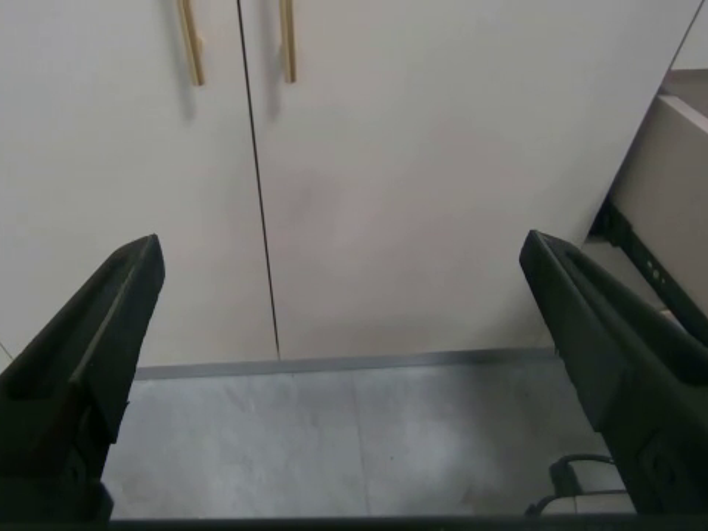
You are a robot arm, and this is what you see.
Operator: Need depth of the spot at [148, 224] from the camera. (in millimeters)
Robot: It's roughly 509 mm from the lens.
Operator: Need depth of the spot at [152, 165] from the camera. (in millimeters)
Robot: It's roughly 462 mm from the lens.
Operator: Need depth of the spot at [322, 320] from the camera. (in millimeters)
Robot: It's roughly 657 mm from the lens.
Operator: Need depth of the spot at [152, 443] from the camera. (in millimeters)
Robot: It's roughly 709 mm from the lens.
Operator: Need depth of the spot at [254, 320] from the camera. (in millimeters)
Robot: It's roughly 636 mm from the lens.
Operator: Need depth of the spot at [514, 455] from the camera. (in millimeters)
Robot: It's roughly 754 mm from the lens.
